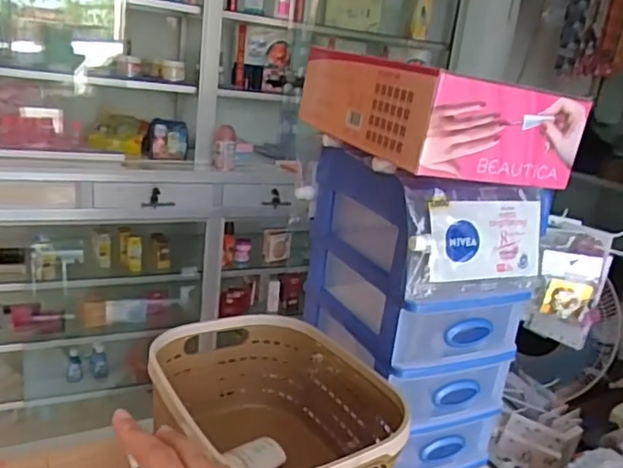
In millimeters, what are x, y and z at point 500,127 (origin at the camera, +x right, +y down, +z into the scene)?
(130, -73, 408)

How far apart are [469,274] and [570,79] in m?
2.402

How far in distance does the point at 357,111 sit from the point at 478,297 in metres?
0.172

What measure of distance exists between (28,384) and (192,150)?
2.752 ft

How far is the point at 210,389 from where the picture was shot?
56.4cm

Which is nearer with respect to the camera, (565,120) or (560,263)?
(565,120)

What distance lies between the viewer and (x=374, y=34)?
7.186 feet

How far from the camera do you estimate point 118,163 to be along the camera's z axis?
5.584ft

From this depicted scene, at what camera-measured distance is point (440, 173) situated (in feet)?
1.318

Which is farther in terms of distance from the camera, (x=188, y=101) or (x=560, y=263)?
(x=188, y=101)

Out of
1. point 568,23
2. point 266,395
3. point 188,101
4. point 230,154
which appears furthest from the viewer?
point 568,23

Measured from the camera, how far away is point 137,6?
1.747 meters

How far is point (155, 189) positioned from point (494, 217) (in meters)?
1.368

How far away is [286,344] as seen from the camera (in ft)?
1.880

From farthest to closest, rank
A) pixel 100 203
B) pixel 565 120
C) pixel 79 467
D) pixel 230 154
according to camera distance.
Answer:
pixel 230 154
pixel 100 203
pixel 565 120
pixel 79 467

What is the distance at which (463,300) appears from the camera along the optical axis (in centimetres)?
46.2

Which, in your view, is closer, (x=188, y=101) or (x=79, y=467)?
(x=79, y=467)

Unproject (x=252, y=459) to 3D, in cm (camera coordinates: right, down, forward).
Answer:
(-4.9, 18.9, 49.8)

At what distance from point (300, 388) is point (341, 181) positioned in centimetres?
20.2

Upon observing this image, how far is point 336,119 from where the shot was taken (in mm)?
499

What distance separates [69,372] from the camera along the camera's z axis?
5.921 ft

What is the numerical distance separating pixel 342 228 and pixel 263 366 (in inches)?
6.09

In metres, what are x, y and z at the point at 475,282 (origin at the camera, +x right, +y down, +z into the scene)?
(0.123, 0.036, 0.446)
